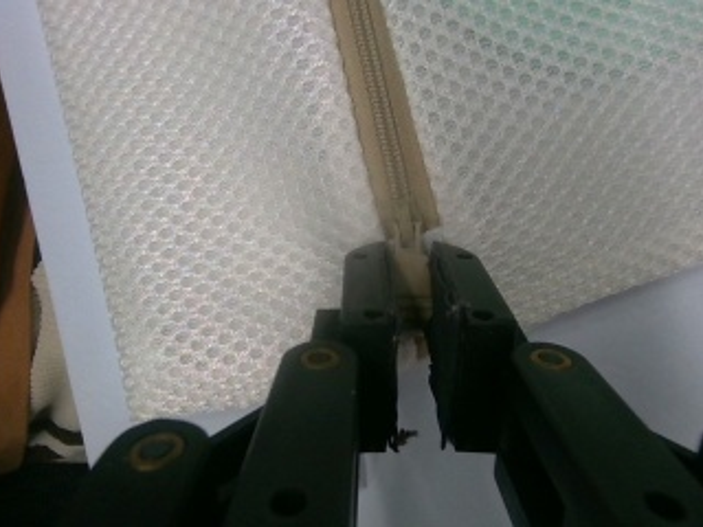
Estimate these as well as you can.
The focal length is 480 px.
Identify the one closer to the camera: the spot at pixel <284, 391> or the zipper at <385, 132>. the spot at pixel <284, 391>
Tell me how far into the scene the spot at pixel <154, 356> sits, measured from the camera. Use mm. about 116mm
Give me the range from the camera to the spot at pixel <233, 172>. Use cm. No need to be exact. about 11cm
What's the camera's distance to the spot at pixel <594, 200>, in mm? about 121mm
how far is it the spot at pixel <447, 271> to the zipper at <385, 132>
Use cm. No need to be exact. about 4cm
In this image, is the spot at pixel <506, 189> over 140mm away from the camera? no
